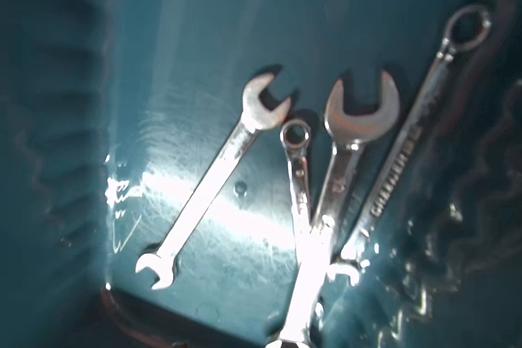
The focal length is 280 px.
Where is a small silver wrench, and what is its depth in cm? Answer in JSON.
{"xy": [258, 120], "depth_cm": 11.7}
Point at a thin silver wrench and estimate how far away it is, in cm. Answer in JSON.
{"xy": [294, 134], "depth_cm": 11.8}
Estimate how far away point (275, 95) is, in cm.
11.3
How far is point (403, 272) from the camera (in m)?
0.11
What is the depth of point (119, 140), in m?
0.13
